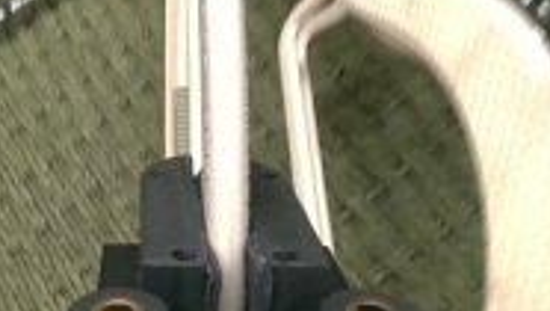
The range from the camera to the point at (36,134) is 0.267 metres.
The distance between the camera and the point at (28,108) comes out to 0.275 metres.
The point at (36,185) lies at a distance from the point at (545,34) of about 0.190 metres.
